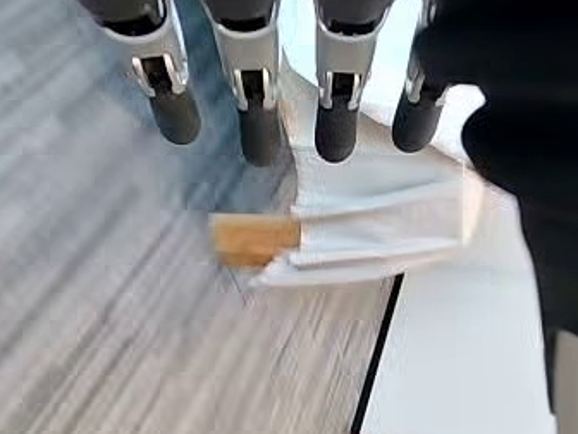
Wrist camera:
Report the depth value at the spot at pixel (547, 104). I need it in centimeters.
approximately 6.8 centimeters

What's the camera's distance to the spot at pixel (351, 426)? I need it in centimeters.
approximately 204.1 centimeters

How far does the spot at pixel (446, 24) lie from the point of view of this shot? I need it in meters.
approximately 0.087 meters

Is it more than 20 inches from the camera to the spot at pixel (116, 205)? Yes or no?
yes

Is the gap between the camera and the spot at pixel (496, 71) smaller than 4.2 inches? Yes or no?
yes

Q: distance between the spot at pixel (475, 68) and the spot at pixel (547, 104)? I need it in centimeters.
approximately 1.9 centimeters

